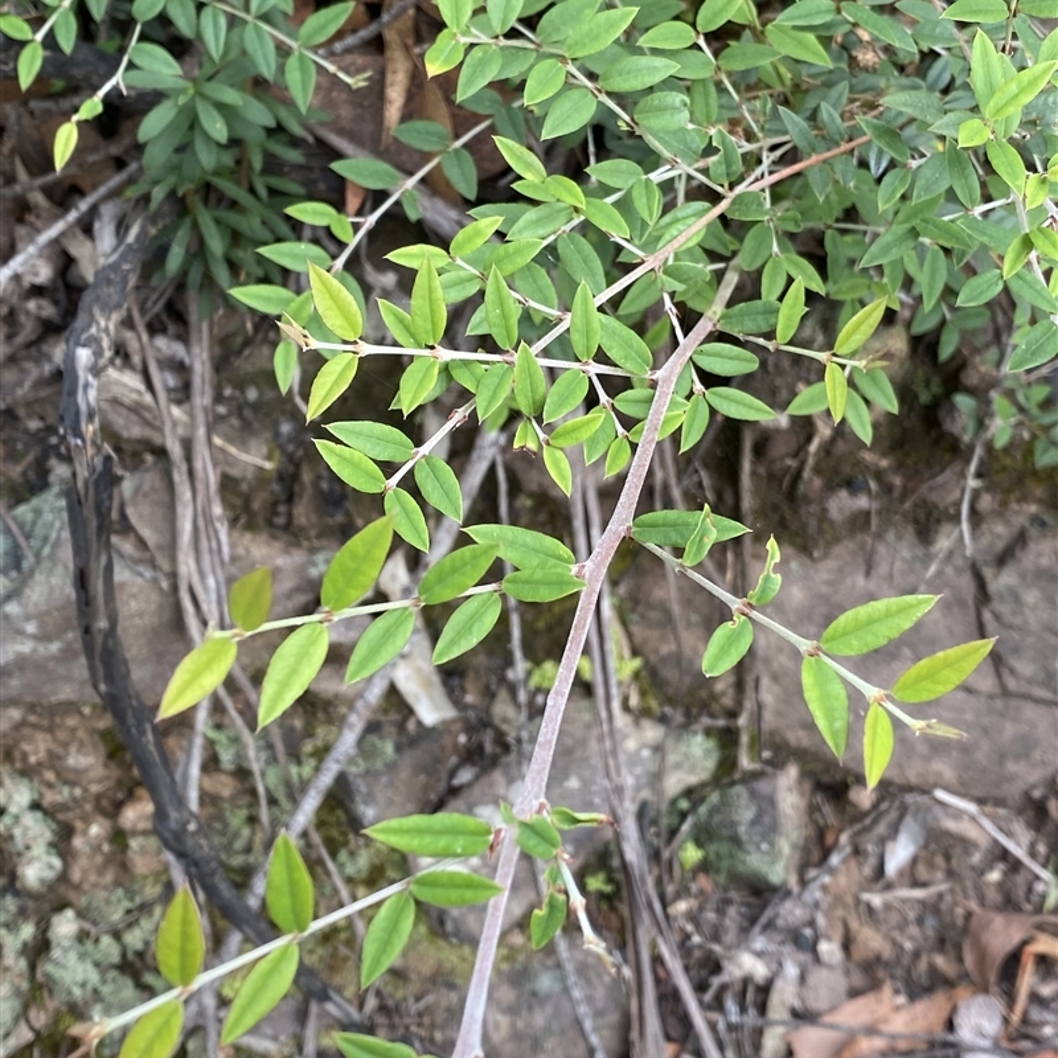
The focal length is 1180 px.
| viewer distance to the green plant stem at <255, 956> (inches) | 10 |
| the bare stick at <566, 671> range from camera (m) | 0.25 |
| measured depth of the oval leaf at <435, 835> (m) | 0.25 |
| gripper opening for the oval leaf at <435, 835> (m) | 0.01 |
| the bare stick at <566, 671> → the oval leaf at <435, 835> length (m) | 0.04 |
